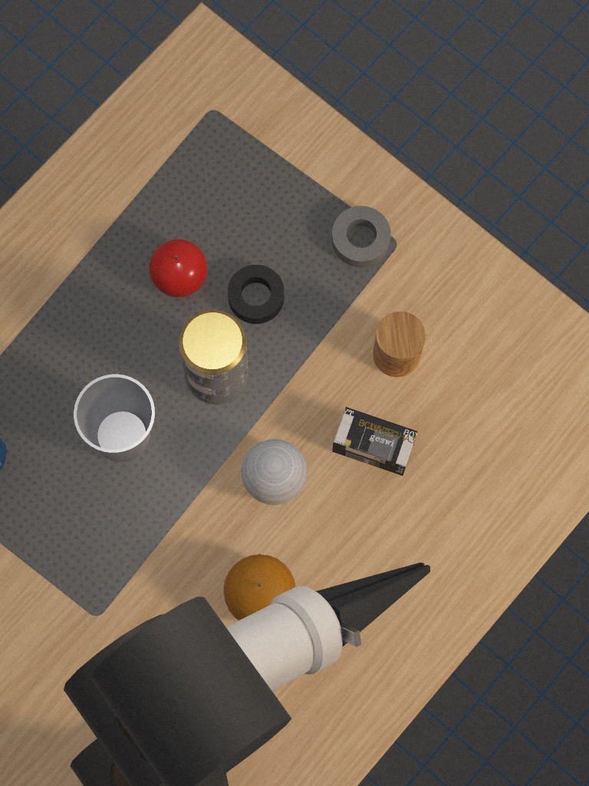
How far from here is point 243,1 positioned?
269.5 cm

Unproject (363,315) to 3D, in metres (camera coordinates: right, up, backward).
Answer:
(0.072, 0.082, -1.927)

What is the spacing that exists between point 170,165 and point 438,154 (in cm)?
75.2

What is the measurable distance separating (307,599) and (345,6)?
1416 mm

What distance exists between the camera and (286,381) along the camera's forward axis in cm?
190.7

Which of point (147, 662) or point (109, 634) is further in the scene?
point (109, 634)

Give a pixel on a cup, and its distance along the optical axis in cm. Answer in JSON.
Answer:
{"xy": [115, 417], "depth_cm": 189.1}

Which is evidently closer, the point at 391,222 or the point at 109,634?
the point at 109,634

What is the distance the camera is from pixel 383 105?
265.3 centimetres

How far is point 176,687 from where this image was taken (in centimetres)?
125.8

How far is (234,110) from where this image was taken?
1.987 metres

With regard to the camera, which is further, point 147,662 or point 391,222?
point 391,222

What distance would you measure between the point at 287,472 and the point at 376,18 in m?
1.082

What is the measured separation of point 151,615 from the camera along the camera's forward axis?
6.044 ft

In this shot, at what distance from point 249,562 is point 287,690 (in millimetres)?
137

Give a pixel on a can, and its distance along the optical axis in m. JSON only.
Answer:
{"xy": [214, 356], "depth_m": 1.786}

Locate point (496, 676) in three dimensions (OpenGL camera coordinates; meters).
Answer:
(0.269, -0.377, -2.437)

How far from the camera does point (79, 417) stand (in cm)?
181.1

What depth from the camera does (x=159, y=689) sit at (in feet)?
4.133
